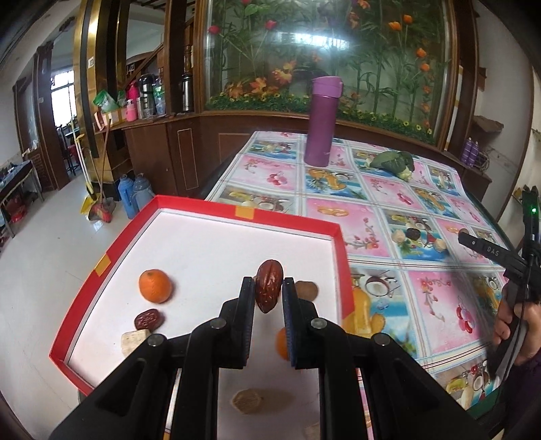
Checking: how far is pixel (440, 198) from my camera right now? That's 0.429 metres.
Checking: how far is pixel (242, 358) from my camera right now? That's 0.068 metres.
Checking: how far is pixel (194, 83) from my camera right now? That's 1.105 metres.
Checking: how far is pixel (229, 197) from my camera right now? That's 0.340 metres.
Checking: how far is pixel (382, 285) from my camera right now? That's 0.223 metres.
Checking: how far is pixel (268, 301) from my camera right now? That's 0.119 metres.
